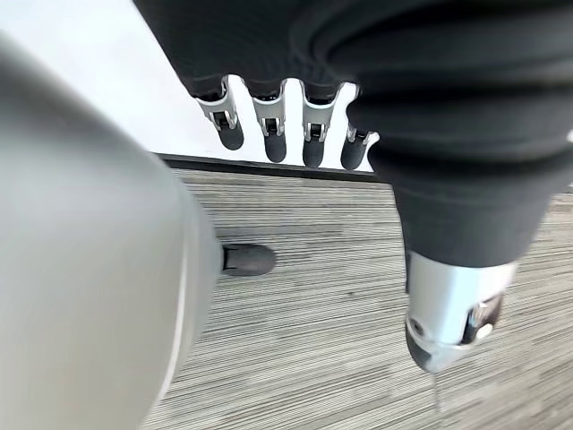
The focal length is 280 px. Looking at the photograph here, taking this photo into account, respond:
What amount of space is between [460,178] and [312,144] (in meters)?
0.135

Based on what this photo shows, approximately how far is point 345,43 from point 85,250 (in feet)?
0.555

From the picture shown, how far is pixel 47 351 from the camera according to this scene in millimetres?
136

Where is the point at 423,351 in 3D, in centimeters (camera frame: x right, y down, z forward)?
(3.9, 3.6, 8.5)

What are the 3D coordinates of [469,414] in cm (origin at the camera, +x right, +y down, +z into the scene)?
(47.0, 48.9, 74.6)

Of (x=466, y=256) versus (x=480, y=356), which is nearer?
(x=466, y=256)

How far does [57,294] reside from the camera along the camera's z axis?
0.461ft

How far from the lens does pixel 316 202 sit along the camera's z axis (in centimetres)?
64.2

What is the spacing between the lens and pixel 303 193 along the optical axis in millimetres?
632

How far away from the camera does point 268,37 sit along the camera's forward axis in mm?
61

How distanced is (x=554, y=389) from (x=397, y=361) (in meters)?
0.669

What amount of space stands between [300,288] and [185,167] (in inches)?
13.36

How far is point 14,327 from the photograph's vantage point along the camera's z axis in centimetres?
12.2

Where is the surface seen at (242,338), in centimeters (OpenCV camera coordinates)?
(-9.9, 21.1, 55.2)

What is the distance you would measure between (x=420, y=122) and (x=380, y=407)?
757 mm

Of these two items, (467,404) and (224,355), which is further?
(467,404)

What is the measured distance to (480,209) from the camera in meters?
0.051

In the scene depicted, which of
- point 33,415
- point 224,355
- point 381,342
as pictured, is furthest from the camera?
point 381,342

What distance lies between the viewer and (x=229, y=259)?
532 millimetres

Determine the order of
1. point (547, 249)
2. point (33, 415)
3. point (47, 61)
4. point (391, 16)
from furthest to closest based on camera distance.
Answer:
point (547, 249) → point (47, 61) → point (33, 415) → point (391, 16)

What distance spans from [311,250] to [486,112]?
23.01 inches

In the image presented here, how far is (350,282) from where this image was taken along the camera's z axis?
654mm

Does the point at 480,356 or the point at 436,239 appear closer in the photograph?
the point at 436,239
